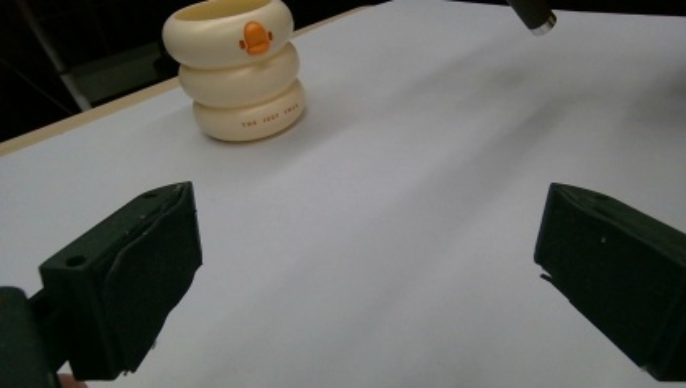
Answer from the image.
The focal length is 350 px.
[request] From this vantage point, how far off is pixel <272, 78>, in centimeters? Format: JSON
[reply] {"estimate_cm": 27.6}
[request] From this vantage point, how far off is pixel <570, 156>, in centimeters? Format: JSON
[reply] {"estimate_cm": 25.4}
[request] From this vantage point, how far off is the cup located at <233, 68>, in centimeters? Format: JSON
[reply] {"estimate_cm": 26.3}
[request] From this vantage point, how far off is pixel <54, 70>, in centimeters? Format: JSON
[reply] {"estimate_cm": 133.4}
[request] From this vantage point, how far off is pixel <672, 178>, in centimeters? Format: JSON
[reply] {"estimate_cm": 22.6}
